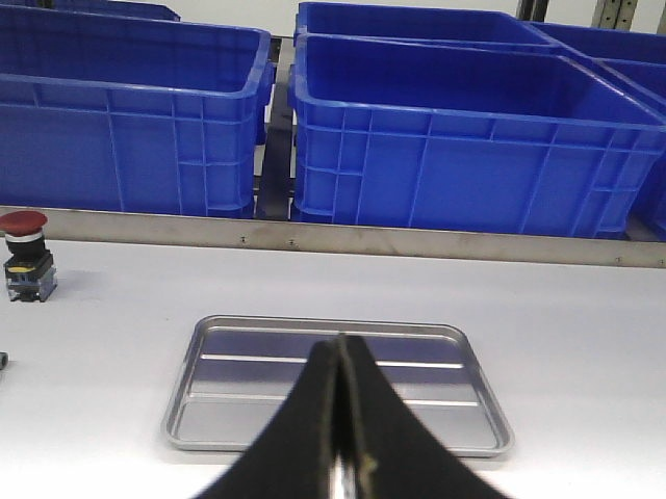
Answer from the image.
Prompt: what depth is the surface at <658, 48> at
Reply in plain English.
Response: Estimated at 103.7 centimetres.

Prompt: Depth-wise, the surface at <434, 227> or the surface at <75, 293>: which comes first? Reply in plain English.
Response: The surface at <75, 293>, by the look of it.

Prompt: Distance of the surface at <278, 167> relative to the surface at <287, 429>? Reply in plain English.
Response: 66.1 centimetres

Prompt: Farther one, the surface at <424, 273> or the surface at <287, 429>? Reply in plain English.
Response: It would be the surface at <424, 273>.

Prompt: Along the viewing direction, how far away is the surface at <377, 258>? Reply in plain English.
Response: That's 60.7 centimetres.

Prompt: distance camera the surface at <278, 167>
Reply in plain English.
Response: Approximately 72.4 centimetres.

